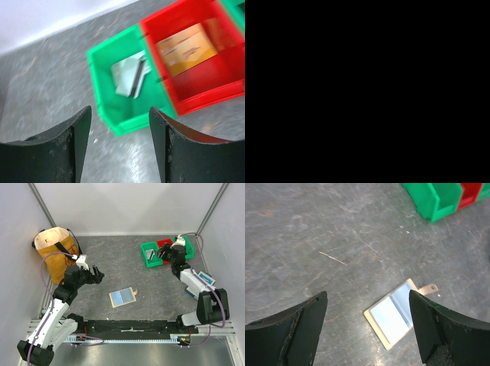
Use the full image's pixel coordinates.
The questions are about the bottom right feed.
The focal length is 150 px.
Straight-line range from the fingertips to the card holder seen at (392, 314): 23cm.
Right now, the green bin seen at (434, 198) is 38cm from the gripper tips.
